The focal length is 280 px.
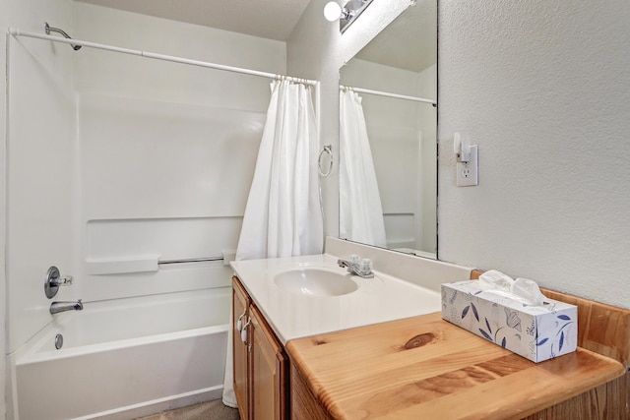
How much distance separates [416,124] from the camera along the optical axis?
1.03 m

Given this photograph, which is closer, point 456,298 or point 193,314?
point 456,298

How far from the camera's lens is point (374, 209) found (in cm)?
131

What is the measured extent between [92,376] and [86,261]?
0.91m

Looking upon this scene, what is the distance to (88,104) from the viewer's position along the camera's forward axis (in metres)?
1.90

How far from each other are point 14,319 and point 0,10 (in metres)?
1.30

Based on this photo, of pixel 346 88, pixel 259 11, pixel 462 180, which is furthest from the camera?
pixel 259 11

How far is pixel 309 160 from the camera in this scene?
171cm

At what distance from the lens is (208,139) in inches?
86.5

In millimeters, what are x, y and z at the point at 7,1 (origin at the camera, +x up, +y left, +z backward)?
(907, 1337, -1235)

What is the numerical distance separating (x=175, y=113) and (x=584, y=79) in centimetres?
224

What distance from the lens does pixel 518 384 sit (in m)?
0.44

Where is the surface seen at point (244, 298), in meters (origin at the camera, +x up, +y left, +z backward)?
(-0.33, 0.26, -1.06)

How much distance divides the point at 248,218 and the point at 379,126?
857mm

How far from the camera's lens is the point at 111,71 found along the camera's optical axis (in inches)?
77.0

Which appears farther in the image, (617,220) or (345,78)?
(345,78)

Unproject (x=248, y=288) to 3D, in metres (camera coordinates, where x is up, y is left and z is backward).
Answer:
(-0.27, 0.23, -0.99)

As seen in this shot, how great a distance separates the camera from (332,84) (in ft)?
5.32

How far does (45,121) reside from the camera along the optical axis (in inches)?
60.2

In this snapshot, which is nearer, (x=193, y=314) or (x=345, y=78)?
(x=345, y=78)

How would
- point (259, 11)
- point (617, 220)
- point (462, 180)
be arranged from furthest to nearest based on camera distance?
point (259, 11)
point (462, 180)
point (617, 220)

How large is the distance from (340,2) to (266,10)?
2.31 ft

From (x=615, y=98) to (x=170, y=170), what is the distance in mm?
2265
